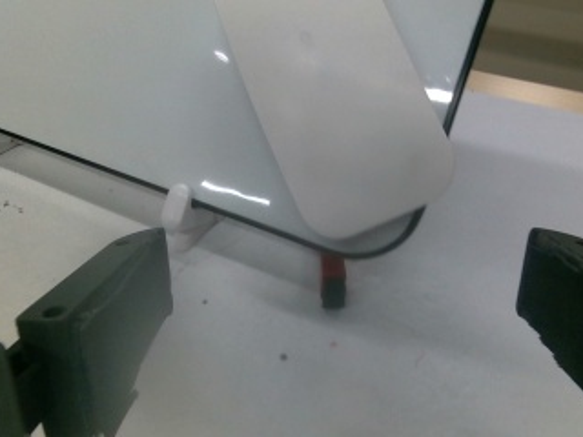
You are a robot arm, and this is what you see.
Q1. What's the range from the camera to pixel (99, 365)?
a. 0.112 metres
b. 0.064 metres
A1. b

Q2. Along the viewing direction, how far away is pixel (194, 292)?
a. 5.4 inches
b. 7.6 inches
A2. b

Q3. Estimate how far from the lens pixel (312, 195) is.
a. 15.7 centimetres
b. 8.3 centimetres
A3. a

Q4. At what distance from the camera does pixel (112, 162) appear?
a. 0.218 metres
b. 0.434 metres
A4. a

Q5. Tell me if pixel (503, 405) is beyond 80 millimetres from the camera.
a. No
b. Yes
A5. b

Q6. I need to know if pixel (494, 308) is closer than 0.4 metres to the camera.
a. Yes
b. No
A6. a

